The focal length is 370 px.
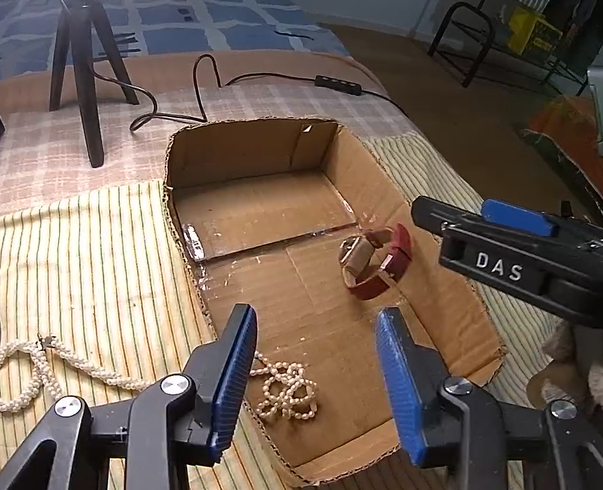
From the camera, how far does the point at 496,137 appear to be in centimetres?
133.4

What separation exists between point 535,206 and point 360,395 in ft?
3.92

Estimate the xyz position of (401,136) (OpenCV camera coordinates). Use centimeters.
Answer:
(13.0, -13.9, 44.8)

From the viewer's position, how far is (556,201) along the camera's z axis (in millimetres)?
1174

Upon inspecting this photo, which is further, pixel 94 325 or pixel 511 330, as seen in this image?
pixel 511 330

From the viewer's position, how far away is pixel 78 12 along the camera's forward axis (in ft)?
0.76

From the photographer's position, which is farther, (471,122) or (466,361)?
(471,122)

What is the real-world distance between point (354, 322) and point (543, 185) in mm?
1349

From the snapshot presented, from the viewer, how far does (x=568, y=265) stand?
0.11 metres

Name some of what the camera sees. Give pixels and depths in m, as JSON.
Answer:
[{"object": "cardboard box", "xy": [194, 181], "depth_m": 0.308}]

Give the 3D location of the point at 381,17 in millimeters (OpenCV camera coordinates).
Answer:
(433, -1241, 1694)

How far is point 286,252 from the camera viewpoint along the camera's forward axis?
0.30 metres

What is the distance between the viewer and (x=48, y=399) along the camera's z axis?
18.2cm

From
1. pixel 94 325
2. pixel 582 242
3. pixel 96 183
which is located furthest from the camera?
pixel 96 183

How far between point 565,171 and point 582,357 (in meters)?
1.61

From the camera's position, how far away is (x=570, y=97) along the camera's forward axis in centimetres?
122.4

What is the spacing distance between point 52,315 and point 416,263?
0.926 feet

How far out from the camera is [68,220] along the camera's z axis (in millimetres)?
261
